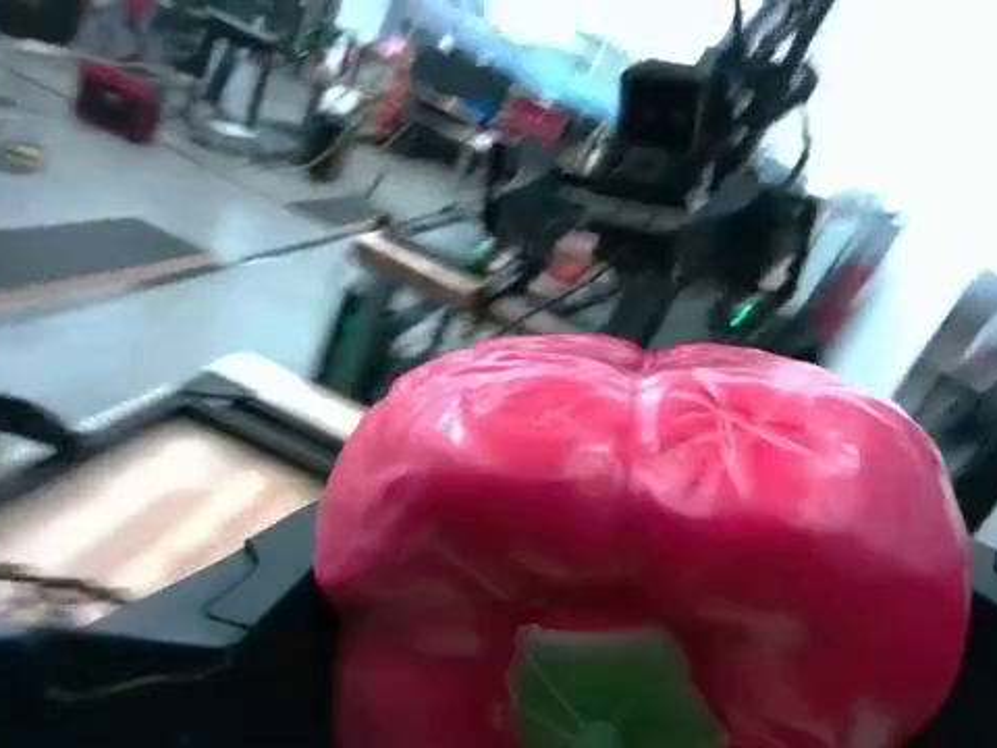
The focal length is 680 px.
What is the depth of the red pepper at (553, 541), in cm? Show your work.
Real size: about 6.8 cm
Edges: (318, 541), (968, 541)
Size in the image = 968 - 318 = 650 px
Distance from the camera = focal length * real size / size in the image = 680 * 6.8 / 650 = 7.1 cm
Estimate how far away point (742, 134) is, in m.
0.380
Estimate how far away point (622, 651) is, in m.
0.067
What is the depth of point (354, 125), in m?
5.101
